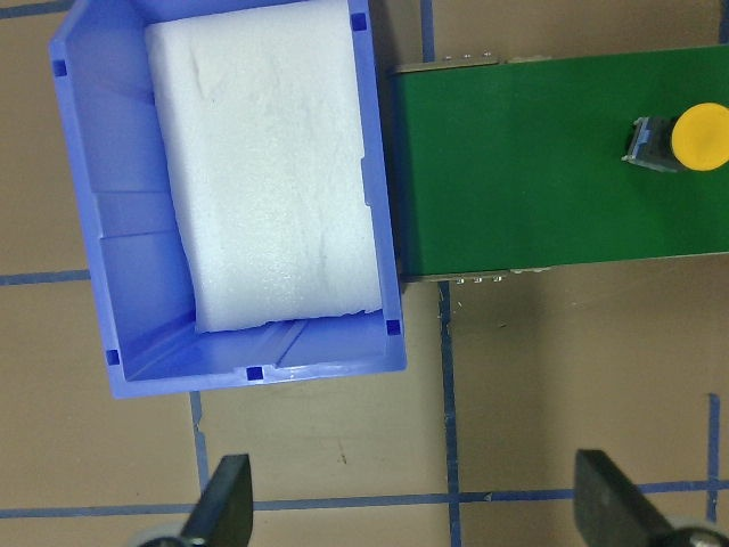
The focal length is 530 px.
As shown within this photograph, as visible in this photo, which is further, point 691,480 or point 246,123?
point 691,480

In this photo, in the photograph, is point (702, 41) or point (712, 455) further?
point (712, 455)

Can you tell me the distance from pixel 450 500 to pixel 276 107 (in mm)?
386

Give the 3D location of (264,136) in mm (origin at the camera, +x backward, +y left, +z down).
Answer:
(-420, 83, -109)

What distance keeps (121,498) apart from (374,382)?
0.277 metres

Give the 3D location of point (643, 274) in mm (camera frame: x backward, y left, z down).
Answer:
(-458, -238, 1)

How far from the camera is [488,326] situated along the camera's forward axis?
18.57 inches

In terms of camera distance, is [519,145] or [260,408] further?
[260,408]

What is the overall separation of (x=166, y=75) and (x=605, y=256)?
371mm

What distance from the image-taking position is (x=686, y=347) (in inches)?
18.37

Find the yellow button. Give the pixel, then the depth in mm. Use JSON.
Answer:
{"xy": [699, 138], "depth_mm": 324}

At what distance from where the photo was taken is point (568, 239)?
0.400 meters

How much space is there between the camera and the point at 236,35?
1.369 ft

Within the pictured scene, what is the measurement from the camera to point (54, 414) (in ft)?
1.655

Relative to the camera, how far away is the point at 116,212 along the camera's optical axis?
0.364 metres

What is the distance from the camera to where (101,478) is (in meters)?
0.512

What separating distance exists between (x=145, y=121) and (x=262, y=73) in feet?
0.327

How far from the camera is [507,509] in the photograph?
0.497 meters
